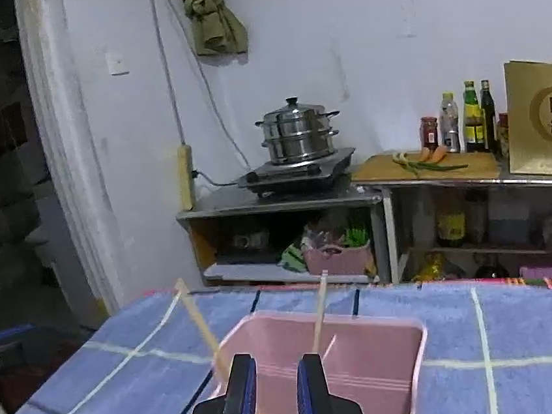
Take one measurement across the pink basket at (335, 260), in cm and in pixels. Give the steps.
Physical size ≈ 22.4 cm
Edge pixels: (305, 260), (372, 259)
Size in the image = √((372 − 305)² + (260 − 259)²) = 67 px
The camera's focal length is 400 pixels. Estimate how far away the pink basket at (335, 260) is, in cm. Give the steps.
Distance = focal length × physical size / size in the image = 400 × 22.4 / 67 = 133.7 cm
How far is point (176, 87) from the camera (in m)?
1.389
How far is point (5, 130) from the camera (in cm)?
245.6
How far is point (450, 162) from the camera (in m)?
1.134
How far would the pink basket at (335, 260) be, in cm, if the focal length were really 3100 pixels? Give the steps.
Distance = focal length × physical size / size in the image = 3100 × 22.4 / 67 = 1036.4 cm
